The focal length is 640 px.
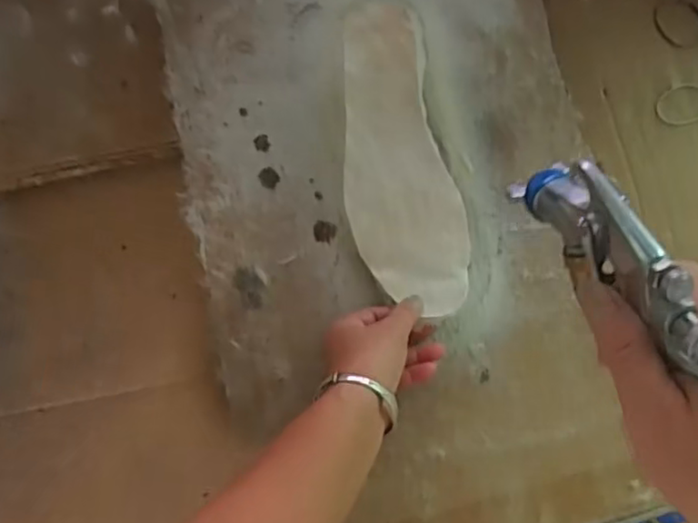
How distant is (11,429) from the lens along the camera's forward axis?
54.4 cm

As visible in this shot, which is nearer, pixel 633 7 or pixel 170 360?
pixel 170 360

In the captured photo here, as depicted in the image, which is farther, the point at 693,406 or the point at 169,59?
the point at 169,59

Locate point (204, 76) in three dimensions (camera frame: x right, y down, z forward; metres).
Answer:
(-0.124, -0.161, 0.589)

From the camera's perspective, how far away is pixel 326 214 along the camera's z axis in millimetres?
564

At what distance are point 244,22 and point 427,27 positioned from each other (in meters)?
0.166

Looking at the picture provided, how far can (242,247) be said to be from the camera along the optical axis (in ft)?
1.831

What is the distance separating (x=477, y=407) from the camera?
52.9cm

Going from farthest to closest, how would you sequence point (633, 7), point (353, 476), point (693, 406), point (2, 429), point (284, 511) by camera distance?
point (633, 7)
point (2, 429)
point (353, 476)
point (284, 511)
point (693, 406)

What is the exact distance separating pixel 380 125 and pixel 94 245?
26.5cm

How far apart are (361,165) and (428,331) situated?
0.498 ft

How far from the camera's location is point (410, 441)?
1.717 ft

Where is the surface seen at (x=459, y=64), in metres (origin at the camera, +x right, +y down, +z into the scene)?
(0.103, -0.179, 0.587)

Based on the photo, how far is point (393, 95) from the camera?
0.565 m

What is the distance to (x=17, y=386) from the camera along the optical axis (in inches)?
21.63

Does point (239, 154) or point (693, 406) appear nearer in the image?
point (693, 406)

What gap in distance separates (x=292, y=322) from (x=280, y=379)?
0.156 feet

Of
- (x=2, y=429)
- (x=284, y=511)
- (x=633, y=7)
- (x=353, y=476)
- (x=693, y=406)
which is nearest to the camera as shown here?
(x=693, y=406)

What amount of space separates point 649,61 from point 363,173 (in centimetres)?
31.3

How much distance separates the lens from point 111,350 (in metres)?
0.556

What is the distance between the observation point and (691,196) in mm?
573

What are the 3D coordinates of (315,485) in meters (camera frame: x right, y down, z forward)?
(-0.018, 0.132, 0.377)

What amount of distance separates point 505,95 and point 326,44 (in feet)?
0.551
